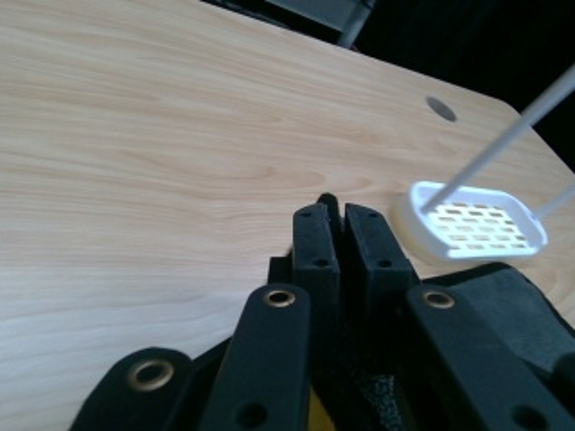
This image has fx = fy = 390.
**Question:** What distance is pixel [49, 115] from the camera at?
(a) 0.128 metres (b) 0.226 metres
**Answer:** (b)

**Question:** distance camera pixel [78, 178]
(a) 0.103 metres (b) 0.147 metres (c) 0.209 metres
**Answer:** (c)

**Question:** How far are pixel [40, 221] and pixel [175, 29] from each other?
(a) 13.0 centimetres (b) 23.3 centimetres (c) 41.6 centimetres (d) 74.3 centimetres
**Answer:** (b)

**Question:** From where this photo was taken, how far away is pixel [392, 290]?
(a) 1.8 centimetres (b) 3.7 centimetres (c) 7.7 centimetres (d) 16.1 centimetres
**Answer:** (c)

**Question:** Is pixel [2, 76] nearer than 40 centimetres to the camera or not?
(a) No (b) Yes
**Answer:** (b)

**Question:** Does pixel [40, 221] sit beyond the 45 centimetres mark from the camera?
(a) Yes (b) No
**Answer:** (b)

